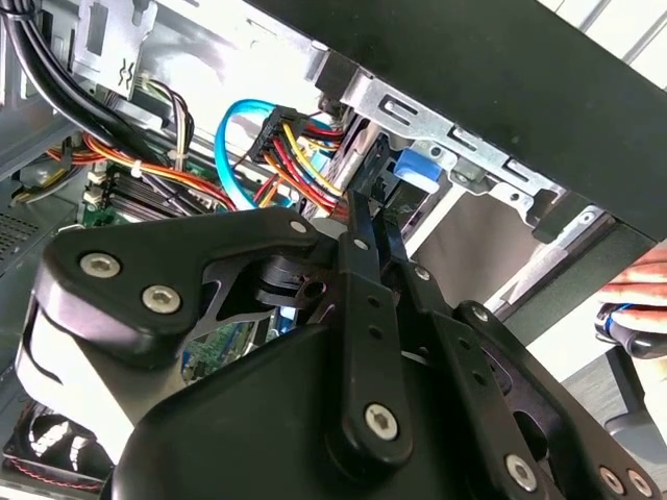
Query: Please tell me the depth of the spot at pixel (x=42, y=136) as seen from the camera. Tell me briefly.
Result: Roughly 23.1 centimeters from the viewpoint.
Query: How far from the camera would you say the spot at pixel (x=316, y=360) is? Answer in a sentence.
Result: I'd say 8.0 centimeters.
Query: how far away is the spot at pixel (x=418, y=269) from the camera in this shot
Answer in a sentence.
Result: It's about 12.6 centimeters away.
